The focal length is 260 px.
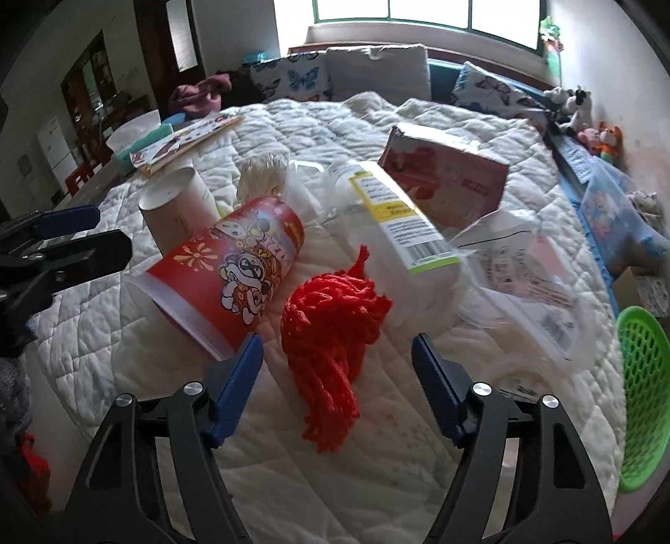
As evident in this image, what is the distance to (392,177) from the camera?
22.3 cm

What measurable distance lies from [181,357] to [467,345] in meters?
0.206

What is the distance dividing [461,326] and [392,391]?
67 mm

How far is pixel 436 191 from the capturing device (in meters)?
0.198

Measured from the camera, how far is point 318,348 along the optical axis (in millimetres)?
115

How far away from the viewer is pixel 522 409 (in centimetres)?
6.3

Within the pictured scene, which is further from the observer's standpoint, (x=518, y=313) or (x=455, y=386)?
(x=518, y=313)

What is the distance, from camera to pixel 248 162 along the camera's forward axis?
0.232m

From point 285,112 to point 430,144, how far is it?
0.399 metres

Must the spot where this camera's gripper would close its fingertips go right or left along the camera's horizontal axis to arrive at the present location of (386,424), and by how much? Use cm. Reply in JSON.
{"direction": "right", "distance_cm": 2.8}

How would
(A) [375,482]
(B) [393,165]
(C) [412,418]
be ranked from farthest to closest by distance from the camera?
(B) [393,165] > (C) [412,418] > (A) [375,482]

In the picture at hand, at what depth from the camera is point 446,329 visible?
6.45 inches

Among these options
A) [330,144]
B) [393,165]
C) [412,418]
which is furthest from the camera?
[330,144]

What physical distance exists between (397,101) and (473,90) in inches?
17.90

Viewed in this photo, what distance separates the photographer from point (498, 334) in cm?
15.7

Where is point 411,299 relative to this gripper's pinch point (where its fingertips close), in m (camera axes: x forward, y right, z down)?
(0.003, 0.038, -0.021)

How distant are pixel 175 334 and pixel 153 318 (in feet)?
0.110

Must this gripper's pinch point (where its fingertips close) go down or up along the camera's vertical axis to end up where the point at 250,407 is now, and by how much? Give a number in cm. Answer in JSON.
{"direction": "down", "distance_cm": 5.0}

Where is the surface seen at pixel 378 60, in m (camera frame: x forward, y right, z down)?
(1.083, 0.234, -1.178)

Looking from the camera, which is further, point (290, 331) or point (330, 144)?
point (330, 144)

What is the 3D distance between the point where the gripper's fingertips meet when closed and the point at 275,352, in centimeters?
5.6

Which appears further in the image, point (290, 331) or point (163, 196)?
point (163, 196)

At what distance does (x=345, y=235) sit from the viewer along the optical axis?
224 mm

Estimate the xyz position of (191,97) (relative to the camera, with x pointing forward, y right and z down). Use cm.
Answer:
(120.7, -95.1, -112.7)

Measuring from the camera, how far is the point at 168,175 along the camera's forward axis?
0.165 meters

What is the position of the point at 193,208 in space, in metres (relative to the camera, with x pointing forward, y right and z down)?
(0.154, -0.099, -0.042)

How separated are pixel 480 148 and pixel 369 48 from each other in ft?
4.457
